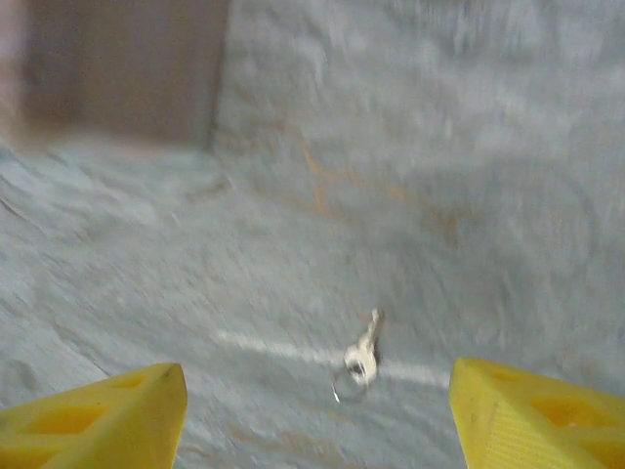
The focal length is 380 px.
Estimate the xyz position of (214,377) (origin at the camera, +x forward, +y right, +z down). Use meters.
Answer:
(0.182, -0.048, 0.068)

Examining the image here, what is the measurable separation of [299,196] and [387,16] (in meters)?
0.08

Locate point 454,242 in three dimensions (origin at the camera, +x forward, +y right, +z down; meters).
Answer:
(0.140, 0.052, 0.003)

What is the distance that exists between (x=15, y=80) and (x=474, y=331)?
0.16 metres

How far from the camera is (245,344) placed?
0.571 feet

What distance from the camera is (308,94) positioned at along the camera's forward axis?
0.15 meters

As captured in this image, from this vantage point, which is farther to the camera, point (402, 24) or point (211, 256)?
point (211, 256)

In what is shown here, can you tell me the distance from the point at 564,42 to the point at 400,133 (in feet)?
0.19

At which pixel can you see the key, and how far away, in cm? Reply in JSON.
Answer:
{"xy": [366, 344], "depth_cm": 15.5}

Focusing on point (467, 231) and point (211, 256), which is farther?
point (211, 256)

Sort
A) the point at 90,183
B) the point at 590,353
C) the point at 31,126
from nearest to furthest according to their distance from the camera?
the point at 31,126 → the point at 590,353 → the point at 90,183

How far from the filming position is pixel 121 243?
0.632 ft

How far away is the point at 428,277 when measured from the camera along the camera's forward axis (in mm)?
144

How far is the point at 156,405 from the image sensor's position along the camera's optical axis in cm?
7.9

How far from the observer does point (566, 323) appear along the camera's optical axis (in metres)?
0.13

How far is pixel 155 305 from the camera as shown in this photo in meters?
0.19

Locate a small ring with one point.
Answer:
[344,384]

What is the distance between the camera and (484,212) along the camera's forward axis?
13.6 cm

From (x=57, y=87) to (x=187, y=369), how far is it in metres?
0.14

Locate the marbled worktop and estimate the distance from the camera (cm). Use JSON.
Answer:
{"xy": [469, 147], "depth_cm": 13.5}
